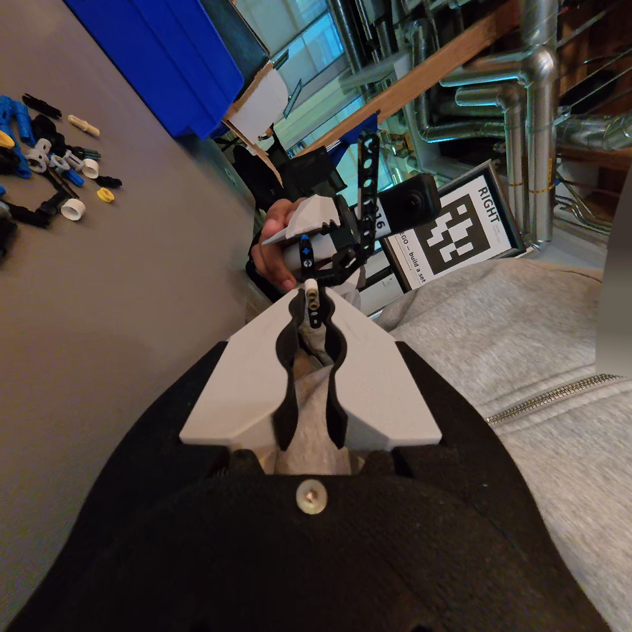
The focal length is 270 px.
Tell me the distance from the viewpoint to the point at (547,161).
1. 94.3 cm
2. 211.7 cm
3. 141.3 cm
2.

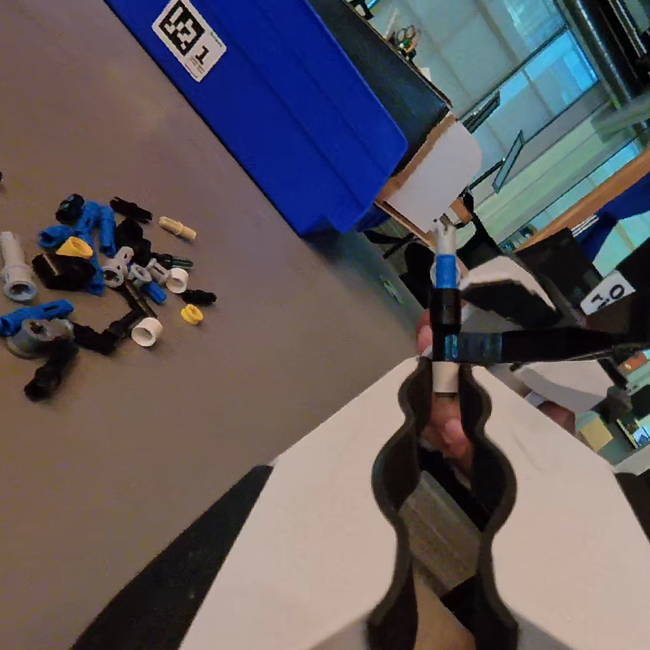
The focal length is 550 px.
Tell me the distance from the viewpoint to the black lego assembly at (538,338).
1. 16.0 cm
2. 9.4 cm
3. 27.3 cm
1.

